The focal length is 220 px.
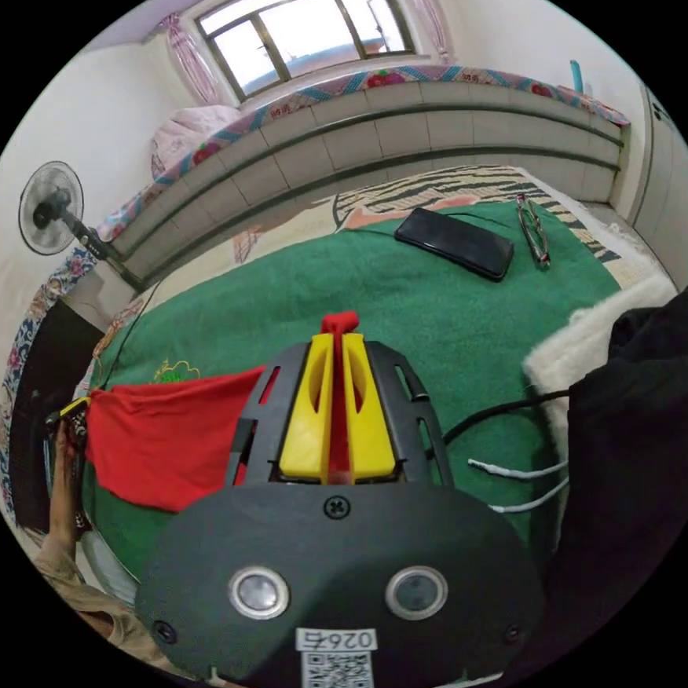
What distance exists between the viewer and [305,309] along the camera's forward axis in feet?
1.201

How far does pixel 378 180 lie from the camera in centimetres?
92.3

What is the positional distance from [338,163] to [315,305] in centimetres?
93.5

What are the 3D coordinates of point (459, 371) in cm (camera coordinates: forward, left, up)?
(24.1, -13.8, -3.4)

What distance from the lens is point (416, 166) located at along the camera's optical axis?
33.00 inches

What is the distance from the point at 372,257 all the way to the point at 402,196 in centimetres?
26.5

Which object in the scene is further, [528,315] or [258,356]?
[258,356]

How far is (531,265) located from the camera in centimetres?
26.6

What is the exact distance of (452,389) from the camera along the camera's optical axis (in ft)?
0.772

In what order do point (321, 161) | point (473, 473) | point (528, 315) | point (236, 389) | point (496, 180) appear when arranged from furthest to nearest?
point (321, 161) → point (496, 180) → point (236, 389) → point (528, 315) → point (473, 473)

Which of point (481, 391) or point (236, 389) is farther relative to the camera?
point (236, 389)

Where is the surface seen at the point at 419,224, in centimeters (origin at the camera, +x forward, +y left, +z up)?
(36.2, -14.1, 22.4)

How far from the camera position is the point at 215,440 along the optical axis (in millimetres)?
298

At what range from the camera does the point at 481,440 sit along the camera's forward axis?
0.650 feet

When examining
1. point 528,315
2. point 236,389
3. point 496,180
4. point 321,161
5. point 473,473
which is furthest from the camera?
point 321,161

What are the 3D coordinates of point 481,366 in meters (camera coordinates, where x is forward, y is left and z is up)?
(0.234, -0.167, -0.028)

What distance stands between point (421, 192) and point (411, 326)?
1.363 feet

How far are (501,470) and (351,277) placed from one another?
0.347 metres

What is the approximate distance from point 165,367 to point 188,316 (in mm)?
146

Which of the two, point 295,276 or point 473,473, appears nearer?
point 473,473

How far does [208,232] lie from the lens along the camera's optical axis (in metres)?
1.089

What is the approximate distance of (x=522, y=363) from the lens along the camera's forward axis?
8.49 inches

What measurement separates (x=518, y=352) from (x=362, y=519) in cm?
28.2
